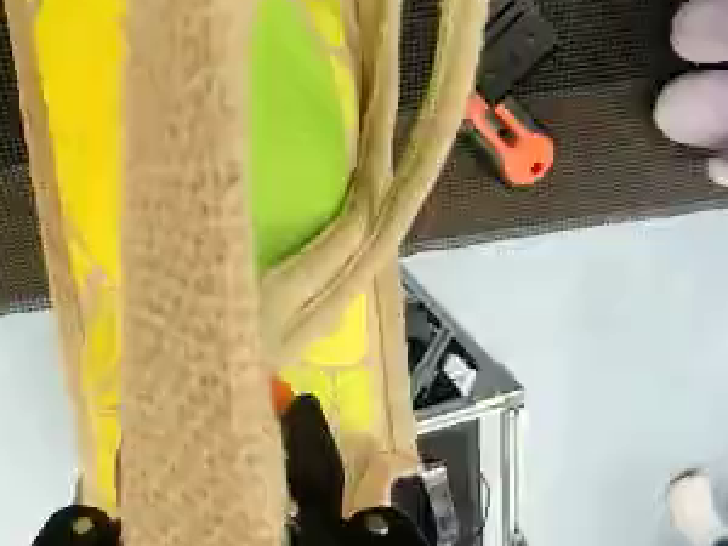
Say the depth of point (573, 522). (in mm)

Roughly 1886 mm

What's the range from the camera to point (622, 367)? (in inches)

Roughly 64.6 in

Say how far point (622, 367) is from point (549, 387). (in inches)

Roughly 7.6 in

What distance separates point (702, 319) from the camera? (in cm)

Roughly 164.8 cm

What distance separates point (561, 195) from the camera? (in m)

Roughly 0.530 m

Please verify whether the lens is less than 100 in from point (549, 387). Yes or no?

Yes

